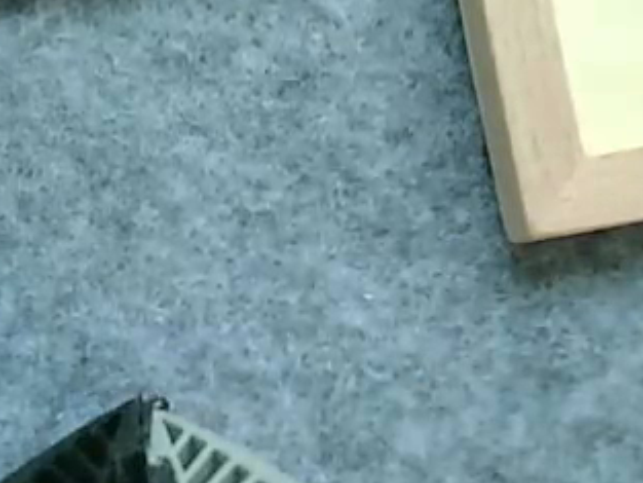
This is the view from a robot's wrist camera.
<question>depth of the spot at pixel (446,440)
Reply in plain English.</question>
<answer>5.3 inches, roughly.</answer>
<question>I'm wondering how far the spot at pixel (401,459) is from the spot at pixel (222,241). Reply in plain English.</question>
<answer>Around 1.6 inches, point to point.</answer>
<question>depth from camera for the spot at pixel (31,50)
Reply in plain English.</question>
<answer>Estimated at 5.2 inches.</answer>
<question>What's the depth of the spot at pixel (401,459) in this frame? Reply in plain English.</question>
<answer>The depth is 5.2 inches.</answer>
<question>Say the depth of the spot at pixel (222,241). Reply in plain English.</question>
<answer>It's 5.2 inches away.</answer>
<question>What is the distance between the camera and the spot at pixel (504,233)? Reply in plain English.</question>
<answer>Around 5.4 inches.</answer>
<question>Find the depth of the spot at pixel (385,146). Reply in plain English.</question>
<answer>5.4 inches.</answer>
<question>i need the depth for the spot at pixel (510,196)
Reply in plain English.</question>
<answer>It's roughly 5.2 inches from the lens.</answer>
